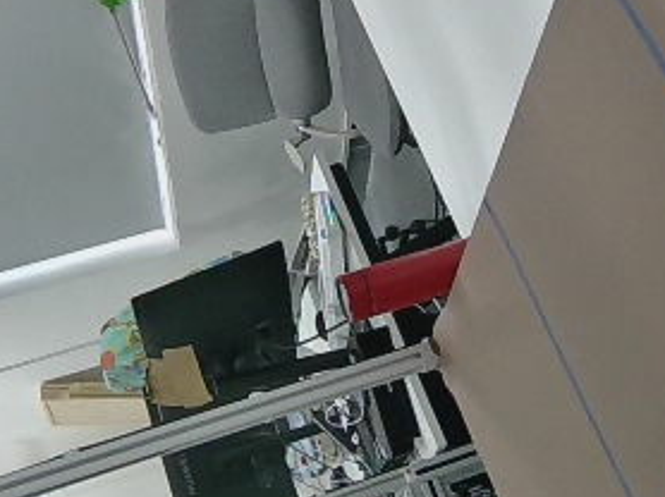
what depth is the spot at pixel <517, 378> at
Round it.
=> approx. 1.2 meters
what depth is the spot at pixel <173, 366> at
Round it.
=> approx. 2.3 meters
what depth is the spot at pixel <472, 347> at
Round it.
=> approx. 1.4 meters
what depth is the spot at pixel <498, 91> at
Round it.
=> approx. 1.3 meters
